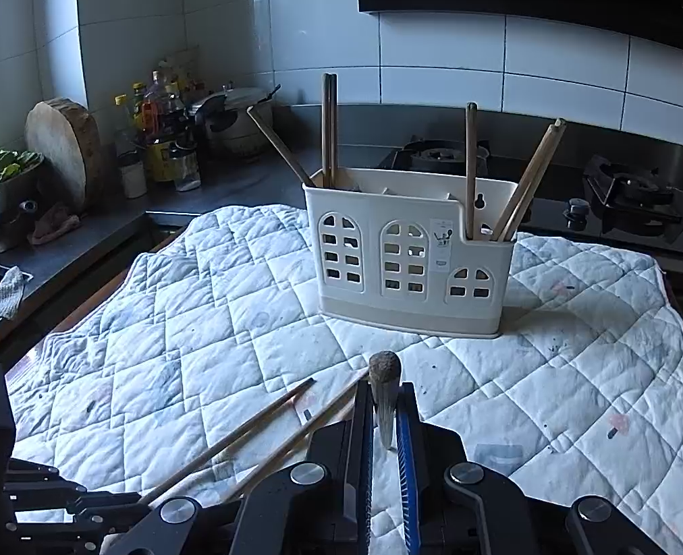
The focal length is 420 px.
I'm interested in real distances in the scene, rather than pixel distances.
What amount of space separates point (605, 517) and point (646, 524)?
9.94 inches

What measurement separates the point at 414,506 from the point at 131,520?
0.814 feet

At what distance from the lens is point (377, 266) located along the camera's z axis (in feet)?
1.259

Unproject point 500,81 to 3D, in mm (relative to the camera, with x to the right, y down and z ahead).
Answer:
(395, -506, 924)

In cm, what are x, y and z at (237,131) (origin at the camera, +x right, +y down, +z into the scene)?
(-27.7, -38.4, 102.5)

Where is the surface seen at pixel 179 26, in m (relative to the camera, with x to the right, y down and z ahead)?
(-0.543, -0.814, 1.103)

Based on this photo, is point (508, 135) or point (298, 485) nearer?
point (298, 485)

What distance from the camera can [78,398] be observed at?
1.147ft

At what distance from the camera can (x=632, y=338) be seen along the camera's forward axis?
35.8cm

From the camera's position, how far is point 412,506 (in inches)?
2.85

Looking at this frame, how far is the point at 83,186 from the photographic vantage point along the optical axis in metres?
0.793

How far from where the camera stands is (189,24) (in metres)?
1.116

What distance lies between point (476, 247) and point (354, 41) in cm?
90.6

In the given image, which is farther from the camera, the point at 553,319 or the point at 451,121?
the point at 451,121

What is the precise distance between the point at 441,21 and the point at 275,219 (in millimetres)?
702

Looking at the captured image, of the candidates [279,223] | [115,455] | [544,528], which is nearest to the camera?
[544,528]

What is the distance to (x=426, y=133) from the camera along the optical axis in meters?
1.046

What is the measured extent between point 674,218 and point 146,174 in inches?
47.78

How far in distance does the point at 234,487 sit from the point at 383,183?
0.304 m

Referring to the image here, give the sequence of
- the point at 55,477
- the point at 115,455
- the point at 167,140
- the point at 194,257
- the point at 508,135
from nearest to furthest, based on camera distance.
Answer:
the point at 55,477 → the point at 115,455 → the point at 194,257 → the point at 167,140 → the point at 508,135

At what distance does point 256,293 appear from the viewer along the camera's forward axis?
48.7cm

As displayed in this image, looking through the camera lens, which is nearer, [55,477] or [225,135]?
[55,477]

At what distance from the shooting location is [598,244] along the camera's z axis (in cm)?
58.7
